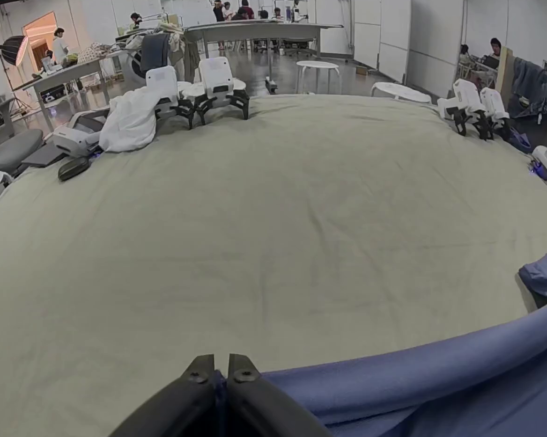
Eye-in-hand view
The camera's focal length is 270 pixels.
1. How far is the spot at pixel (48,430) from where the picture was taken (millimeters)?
131 mm
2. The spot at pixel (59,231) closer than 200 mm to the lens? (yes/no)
No
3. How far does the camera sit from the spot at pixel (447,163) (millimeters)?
558 mm
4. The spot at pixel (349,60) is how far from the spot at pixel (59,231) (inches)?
235.2 in
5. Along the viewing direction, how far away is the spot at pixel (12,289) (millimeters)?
251 mm
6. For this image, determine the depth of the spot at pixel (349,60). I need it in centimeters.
488.1 cm
